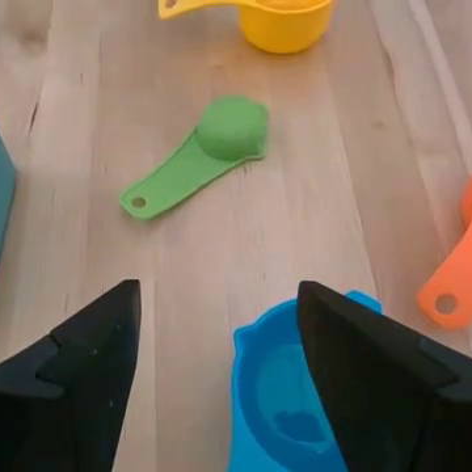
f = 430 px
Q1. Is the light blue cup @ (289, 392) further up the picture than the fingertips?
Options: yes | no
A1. no

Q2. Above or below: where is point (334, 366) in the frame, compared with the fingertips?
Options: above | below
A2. below

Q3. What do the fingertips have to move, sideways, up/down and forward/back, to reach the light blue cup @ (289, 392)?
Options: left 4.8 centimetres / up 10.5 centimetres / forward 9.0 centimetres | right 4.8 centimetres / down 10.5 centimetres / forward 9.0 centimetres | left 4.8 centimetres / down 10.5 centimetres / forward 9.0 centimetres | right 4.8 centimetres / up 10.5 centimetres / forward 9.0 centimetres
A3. right 4.8 centimetres / down 10.5 centimetres / forward 9.0 centimetres

